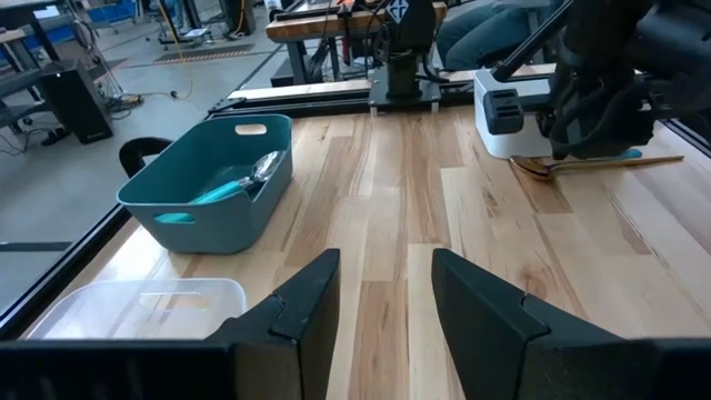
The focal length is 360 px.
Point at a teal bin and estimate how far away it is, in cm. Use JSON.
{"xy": [211, 157], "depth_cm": 51.8}
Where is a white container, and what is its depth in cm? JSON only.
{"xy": [179, 309], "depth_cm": 34.0}
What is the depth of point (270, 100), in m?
0.73
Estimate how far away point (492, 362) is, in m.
0.07
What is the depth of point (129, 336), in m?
0.32
